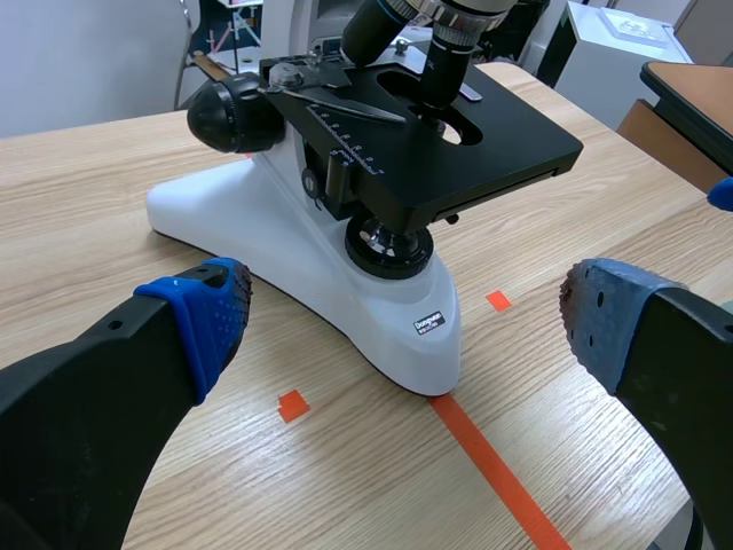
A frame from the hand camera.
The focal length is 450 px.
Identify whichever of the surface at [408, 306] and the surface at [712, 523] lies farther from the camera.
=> The surface at [408, 306]
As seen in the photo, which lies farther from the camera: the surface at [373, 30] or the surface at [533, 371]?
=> The surface at [533, 371]
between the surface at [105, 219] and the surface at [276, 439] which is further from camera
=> The surface at [105, 219]
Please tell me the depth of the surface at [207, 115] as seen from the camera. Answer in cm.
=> Around 29.5 centimeters
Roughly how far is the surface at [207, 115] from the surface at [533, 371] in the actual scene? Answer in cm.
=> Around 31.7 centimeters
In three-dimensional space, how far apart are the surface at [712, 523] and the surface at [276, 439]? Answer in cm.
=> Around 26.4 centimeters
